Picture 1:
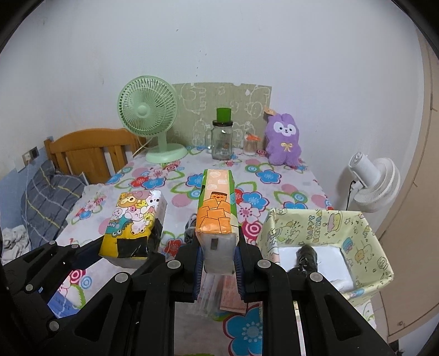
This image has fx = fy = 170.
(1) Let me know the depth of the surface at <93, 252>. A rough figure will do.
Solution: 4 in
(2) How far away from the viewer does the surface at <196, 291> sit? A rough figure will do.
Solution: 3 in
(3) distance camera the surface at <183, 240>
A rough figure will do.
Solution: 12 in
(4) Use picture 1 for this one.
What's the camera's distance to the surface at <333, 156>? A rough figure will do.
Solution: 28 in
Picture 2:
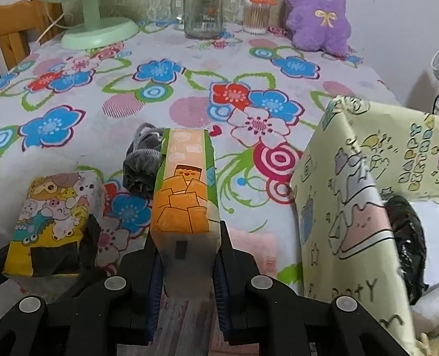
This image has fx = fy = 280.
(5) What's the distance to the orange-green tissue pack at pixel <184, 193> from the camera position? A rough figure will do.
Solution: 4 in
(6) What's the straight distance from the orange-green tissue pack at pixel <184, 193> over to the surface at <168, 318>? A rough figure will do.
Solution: 4 in
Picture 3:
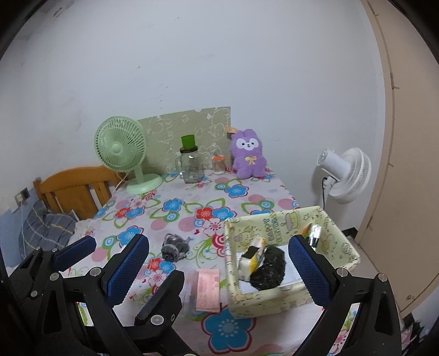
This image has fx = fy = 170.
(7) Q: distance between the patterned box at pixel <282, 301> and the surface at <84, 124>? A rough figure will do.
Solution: 42 in
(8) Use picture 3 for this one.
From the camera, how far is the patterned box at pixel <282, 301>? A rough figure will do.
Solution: 7 in
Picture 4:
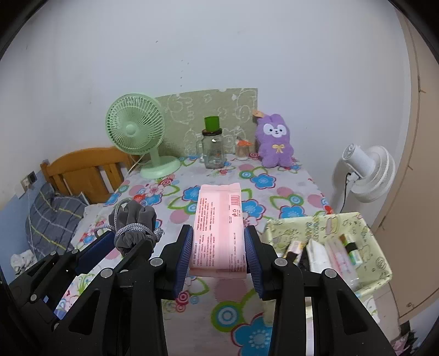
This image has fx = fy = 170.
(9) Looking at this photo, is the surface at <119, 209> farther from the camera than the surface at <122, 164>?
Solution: nope
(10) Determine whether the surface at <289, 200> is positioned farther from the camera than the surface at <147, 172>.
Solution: nope
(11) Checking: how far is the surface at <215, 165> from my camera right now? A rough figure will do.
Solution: 24 in
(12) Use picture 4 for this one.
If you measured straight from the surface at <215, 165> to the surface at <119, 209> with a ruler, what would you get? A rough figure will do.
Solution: 19 in
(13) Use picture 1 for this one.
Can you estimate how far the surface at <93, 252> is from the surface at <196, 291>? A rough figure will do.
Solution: 4 in
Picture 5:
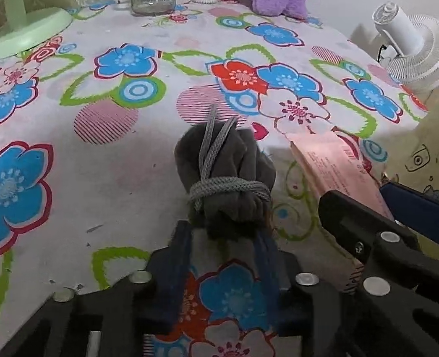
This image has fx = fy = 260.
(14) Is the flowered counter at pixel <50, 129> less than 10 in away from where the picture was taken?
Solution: yep
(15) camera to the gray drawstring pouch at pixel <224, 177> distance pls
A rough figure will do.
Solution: 5 in
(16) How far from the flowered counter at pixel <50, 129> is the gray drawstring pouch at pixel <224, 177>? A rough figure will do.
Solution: 6 in
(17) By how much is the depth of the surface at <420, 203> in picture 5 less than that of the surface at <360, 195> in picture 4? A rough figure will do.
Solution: 18 in
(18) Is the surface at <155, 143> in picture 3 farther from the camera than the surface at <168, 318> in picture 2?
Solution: yep
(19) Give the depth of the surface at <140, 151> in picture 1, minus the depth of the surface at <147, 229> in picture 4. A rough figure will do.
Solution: 23 in
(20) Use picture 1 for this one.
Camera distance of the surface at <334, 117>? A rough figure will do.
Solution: 24 in
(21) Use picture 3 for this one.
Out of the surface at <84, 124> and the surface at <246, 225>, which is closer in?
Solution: the surface at <246, 225>
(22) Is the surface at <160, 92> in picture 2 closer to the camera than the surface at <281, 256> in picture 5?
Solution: nope
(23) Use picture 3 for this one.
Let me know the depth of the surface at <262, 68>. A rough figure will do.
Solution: 23 in
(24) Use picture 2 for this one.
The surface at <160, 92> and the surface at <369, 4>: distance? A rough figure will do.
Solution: 23 in
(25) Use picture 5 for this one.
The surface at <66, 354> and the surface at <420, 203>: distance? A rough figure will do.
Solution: 6 in
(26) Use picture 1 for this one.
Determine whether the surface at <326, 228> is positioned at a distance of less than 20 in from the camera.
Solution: yep
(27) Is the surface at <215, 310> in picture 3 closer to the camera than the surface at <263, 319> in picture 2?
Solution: nope
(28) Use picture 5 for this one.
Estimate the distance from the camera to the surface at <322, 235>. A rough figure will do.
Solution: 6 in
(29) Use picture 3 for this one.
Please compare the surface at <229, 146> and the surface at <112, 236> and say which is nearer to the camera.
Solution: the surface at <112, 236>
